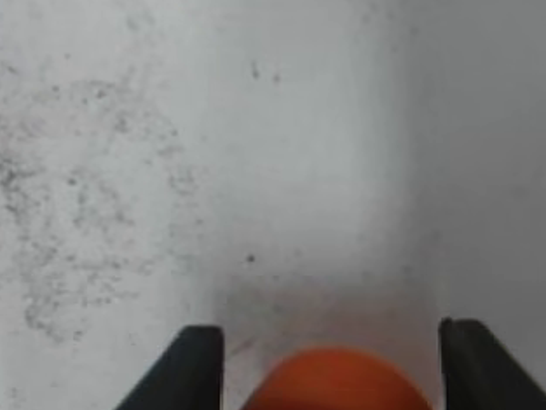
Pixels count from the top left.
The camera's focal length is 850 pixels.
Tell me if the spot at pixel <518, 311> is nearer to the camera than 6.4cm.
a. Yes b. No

b. No

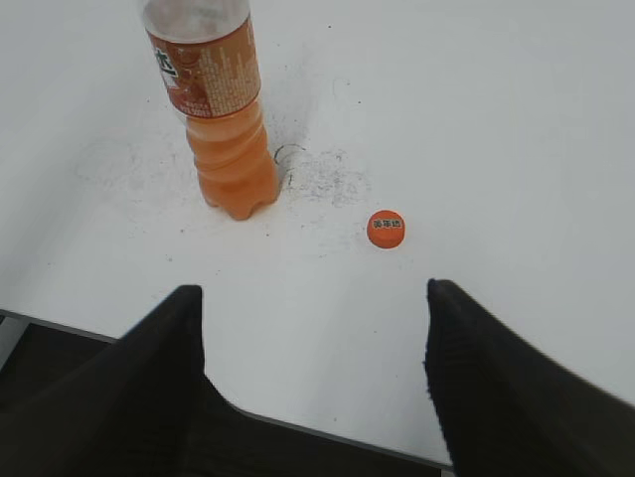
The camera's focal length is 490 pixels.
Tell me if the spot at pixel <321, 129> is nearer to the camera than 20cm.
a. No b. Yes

a. No

